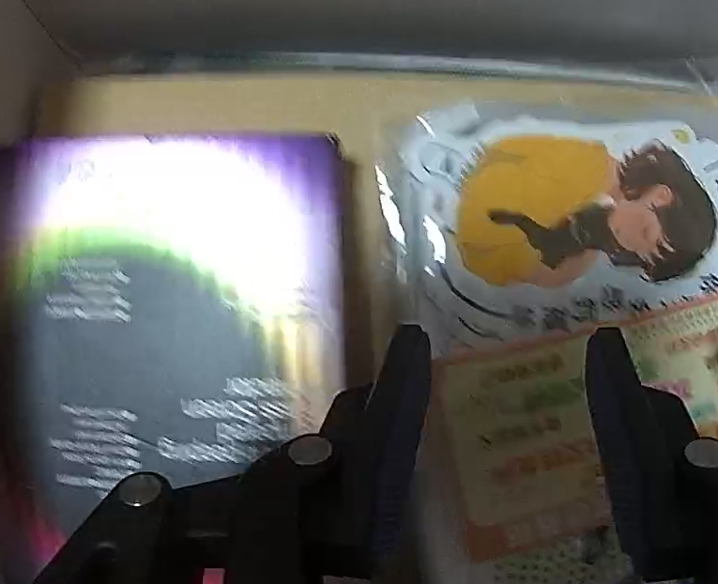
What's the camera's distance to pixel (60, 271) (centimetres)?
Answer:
13.6 centimetres
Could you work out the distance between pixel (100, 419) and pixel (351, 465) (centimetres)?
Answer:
8.2 centimetres
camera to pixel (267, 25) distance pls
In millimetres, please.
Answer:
172 millimetres
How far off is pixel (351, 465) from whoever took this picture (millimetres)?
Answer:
84 millimetres
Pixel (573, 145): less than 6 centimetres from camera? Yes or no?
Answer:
no
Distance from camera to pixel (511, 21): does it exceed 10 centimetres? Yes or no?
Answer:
yes
